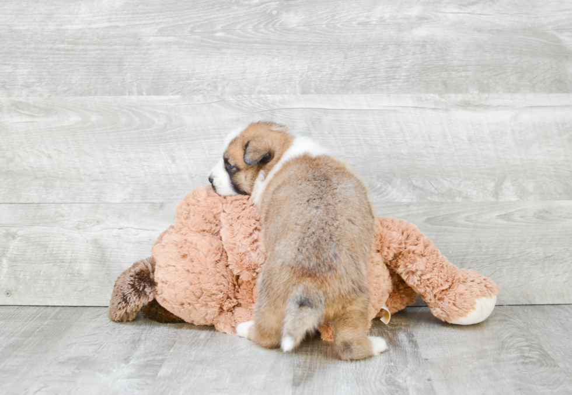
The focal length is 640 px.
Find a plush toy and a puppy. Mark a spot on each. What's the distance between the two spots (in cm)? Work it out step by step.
Plush toy: pixel (237, 255), depth ≈ 73.5 cm
Puppy: pixel (303, 239), depth ≈ 65.8 cm
Difference across the image ≈ 7.8 cm
Depth difference = 73.5 − 65.8 = 7.7 cm
Straight-line distance = √(difference across the image² + depth difference²) = √(7.8² + 7.7²) = 11.0 cm
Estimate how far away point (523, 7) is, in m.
0.859
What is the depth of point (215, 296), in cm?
74.6
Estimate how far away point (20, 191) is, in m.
0.887
